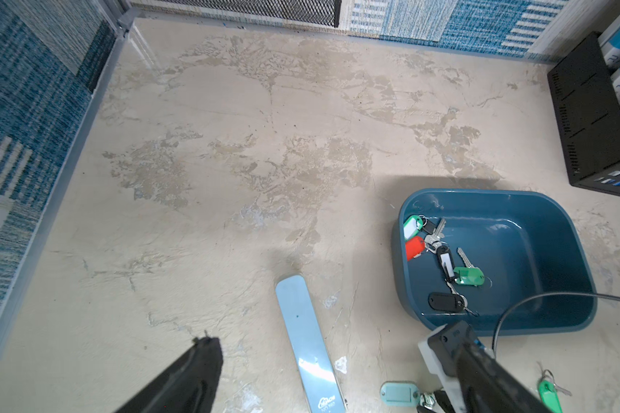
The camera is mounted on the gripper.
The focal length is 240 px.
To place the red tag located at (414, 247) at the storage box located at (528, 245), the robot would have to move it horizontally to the right in the image.
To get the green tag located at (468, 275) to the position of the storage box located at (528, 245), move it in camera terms 4.3in to the right, 1.4in up and 1.2in forward.
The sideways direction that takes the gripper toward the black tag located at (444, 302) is right.
